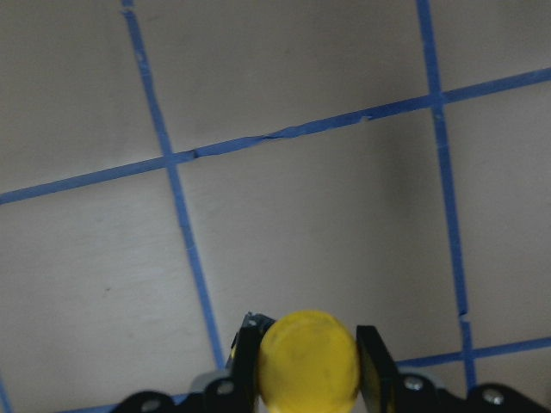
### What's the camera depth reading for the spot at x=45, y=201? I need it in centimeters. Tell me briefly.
The spot at x=45, y=201 has a depth from the camera of 38.5 centimeters.

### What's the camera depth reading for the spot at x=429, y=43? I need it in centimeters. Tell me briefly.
The spot at x=429, y=43 has a depth from the camera of 32.8 centimeters.

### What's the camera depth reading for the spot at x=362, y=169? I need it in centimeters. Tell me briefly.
The spot at x=362, y=169 has a depth from the camera of 35.3 centimeters.

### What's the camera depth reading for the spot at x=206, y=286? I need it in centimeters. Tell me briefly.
The spot at x=206, y=286 has a depth from the camera of 38.9 centimeters.

